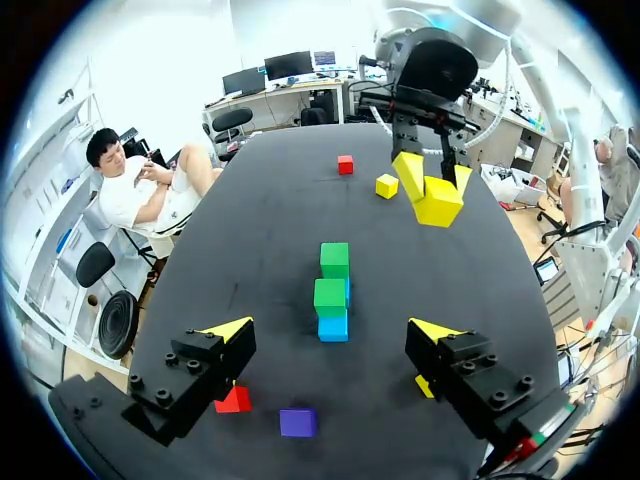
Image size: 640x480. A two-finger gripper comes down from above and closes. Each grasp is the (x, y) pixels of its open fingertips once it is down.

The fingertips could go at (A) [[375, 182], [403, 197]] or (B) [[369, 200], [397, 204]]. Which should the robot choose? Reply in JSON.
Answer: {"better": "A", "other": "misses"}

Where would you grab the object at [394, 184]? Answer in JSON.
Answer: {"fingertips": [[374, 186], [399, 191]]}

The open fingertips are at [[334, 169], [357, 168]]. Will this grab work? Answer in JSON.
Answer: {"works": true}

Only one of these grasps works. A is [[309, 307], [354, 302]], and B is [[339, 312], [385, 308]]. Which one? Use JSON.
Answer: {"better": "A", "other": "finger_hits_object"}

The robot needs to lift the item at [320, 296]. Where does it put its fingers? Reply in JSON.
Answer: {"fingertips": [[309, 314], [356, 312]]}

